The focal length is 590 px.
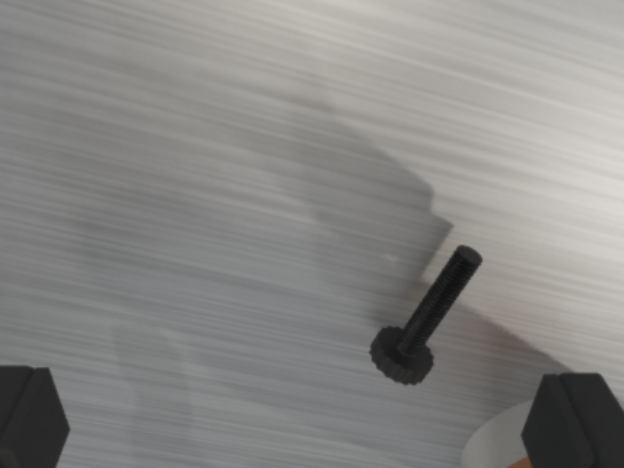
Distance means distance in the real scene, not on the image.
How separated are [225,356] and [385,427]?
0.050 meters

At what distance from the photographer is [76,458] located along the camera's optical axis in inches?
6.51

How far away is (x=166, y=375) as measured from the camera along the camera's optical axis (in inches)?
5.82

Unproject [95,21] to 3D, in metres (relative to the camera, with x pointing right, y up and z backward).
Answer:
(-0.037, 0.036, -0.101)

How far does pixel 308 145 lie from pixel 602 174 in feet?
0.194

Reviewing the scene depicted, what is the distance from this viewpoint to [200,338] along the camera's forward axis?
141 millimetres

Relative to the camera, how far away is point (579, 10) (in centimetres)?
10.3

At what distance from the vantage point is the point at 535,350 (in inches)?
5.77

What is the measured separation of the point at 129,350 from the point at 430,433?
85mm

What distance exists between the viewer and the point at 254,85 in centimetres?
10.8

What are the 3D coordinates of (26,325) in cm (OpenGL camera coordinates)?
(-6.8, -2.2, -13.8)

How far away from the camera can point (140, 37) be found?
103 mm

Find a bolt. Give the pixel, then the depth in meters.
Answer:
(407, 347), 0.132 meters

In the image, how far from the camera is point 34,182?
4.61 inches
